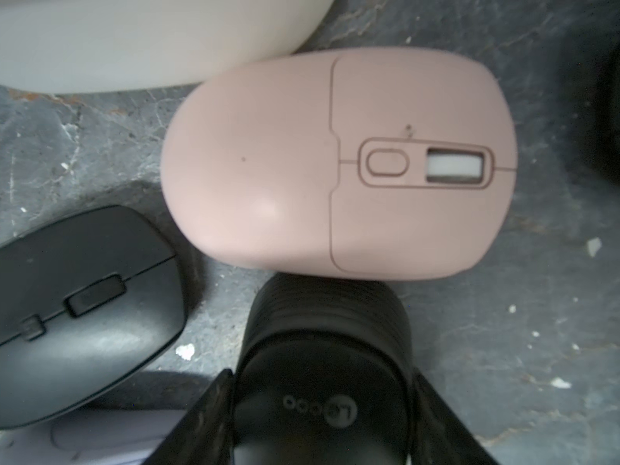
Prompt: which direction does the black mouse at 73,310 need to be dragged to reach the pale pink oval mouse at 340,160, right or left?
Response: right

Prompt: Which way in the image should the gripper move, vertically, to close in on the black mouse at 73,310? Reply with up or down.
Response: up

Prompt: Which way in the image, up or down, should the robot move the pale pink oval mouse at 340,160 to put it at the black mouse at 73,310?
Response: down

